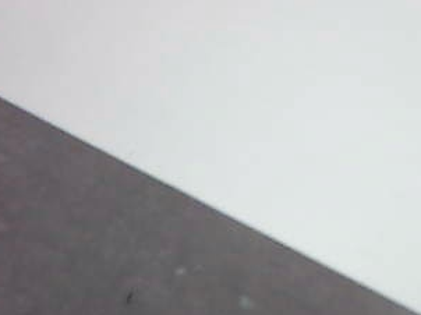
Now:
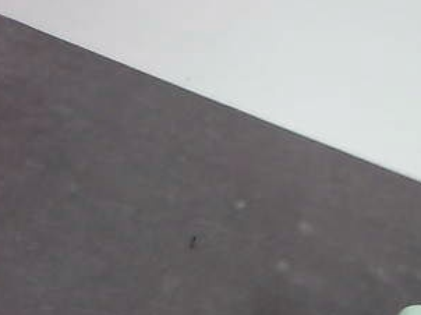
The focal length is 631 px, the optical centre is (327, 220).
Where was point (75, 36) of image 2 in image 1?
[18, 98]
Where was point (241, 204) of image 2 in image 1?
[181, 271]
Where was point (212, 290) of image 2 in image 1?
out of view
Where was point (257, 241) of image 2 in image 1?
[196, 308]
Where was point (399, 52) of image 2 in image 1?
[345, 150]
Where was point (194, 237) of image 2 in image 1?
[131, 293]
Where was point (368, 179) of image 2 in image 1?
[306, 270]
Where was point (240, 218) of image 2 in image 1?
[179, 283]
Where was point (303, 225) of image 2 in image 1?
[243, 300]
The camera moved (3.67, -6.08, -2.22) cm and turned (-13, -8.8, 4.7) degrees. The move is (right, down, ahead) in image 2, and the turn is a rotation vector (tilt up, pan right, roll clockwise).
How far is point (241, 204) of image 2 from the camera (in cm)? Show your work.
Same point in image 1: (181, 271)
Lens distortion: small
Corrected for the turn = (181, 271) rotated by (13, 8.8, -4.7) degrees = (279, 135)
Disparity in y = 135 - 204 = -69 px
Pixels from centre = 135 - 220 = -85 px
Depth = (focal length * move down - pixels from centre * move ahead) / disparity = (631 * (-6.08) - (-85) * (-2.22)) / (-69) = (-3836.48 - 188.7) / (-69) = -4025.18 / (-69) = 58.3 cm
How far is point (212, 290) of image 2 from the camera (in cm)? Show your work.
Same point in image 1: out of view, so can't triangulate
Estimated depth ~ 47.2 cm
